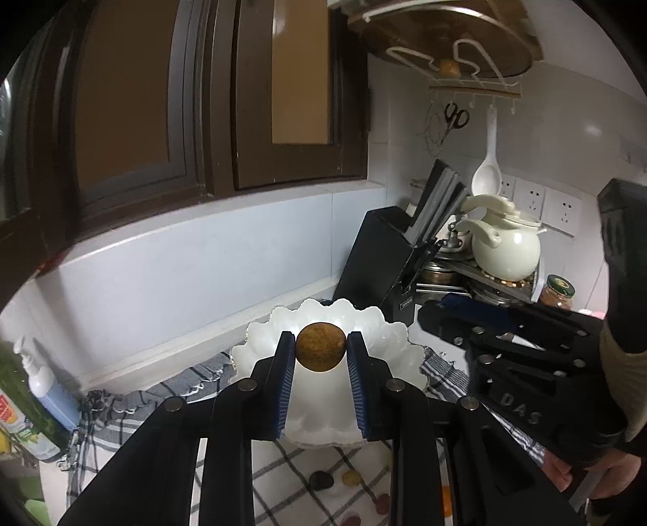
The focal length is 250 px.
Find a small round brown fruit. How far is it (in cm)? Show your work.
Location: (320, 351)
Edge pixels: (321, 322), (321, 372)
Size in the image = 372 − 322 = 50 px
Actual size ≈ 2.5 cm
Depth = focal length × actual size ÷ size in the image = 250 × 2.5 ÷ 50 = 12.5 cm
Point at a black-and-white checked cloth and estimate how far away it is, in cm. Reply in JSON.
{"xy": [194, 384], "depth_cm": 34.7}
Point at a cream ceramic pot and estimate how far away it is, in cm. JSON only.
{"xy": [506, 251], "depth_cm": 36.0}
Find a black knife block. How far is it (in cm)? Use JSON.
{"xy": [384, 259], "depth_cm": 40.2}
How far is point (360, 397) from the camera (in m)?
0.078
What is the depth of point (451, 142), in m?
0.456
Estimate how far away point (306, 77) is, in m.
0.410
